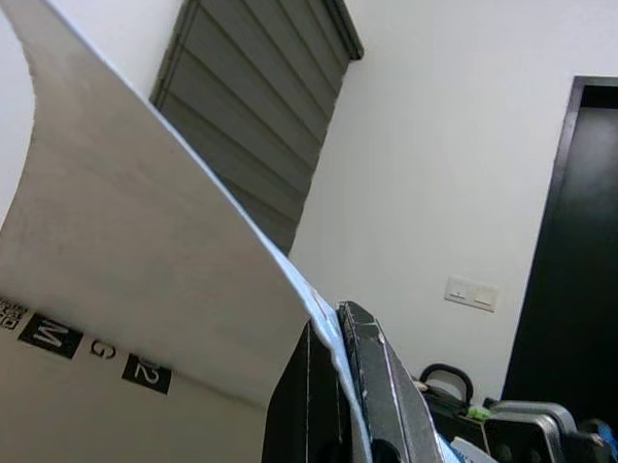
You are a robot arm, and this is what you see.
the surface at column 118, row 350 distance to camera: 14.8 cm
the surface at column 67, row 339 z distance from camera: 14.4 cm
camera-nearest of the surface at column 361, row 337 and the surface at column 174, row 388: the surface at column 361, row 337
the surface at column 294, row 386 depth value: 7.3 cm
